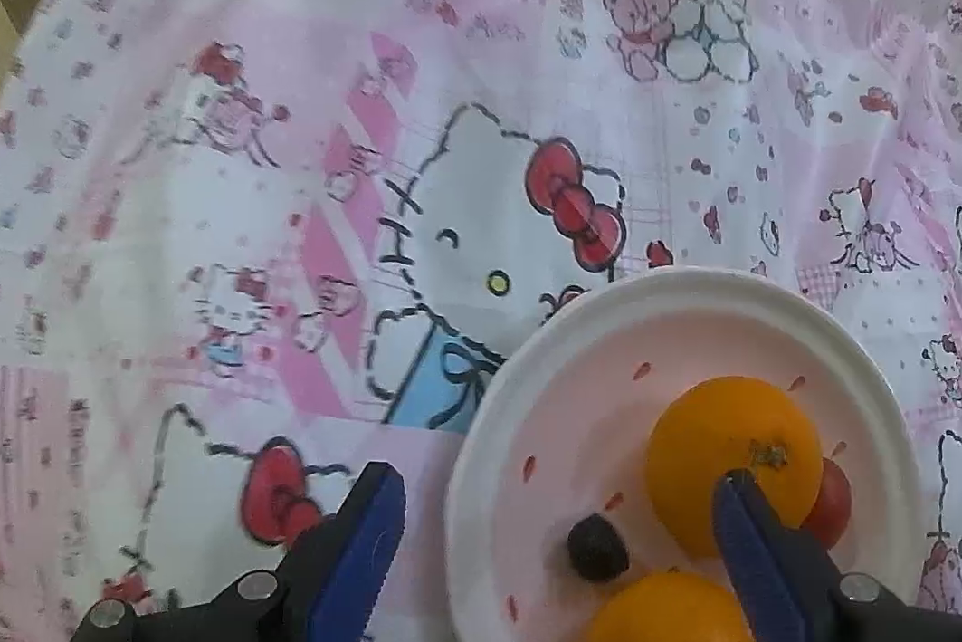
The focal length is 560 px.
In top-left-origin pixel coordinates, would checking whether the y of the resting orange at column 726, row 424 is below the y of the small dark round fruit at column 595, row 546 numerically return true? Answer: yes
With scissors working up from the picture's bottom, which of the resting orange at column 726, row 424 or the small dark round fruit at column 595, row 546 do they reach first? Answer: the small dark round fruit
